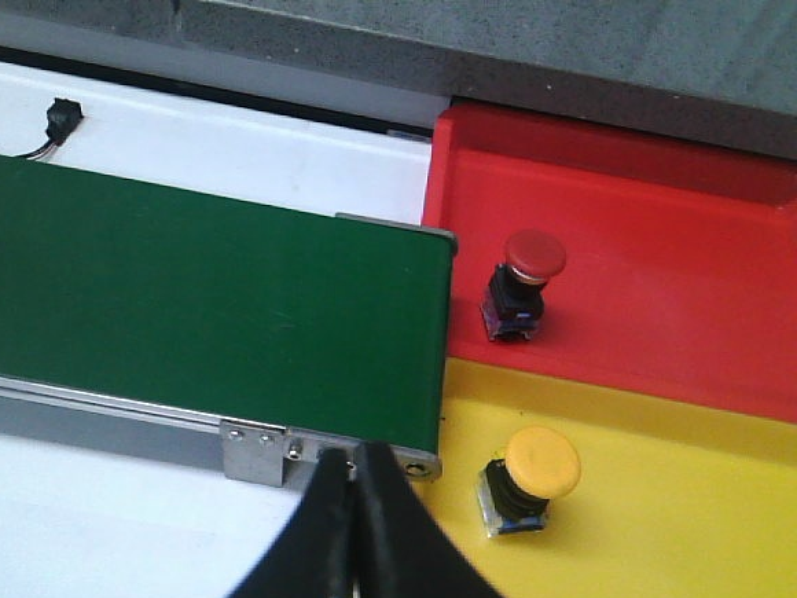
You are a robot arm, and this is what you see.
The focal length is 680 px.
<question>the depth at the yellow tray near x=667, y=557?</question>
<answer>387 mm</answer>
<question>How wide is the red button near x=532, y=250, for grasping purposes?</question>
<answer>36 mm</answer>
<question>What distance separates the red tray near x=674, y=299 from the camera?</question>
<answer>501 mm</answer>
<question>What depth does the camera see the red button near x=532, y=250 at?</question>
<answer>412 mm</answer>
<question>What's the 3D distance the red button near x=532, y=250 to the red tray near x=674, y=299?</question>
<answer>158 mm</answer>
